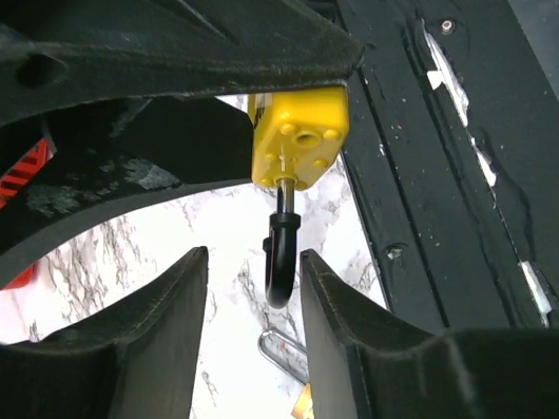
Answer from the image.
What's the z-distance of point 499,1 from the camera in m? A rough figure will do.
0.32
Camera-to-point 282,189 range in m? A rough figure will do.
0.14
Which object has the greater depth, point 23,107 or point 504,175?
point 504,175
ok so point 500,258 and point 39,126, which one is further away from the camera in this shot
point 500,258
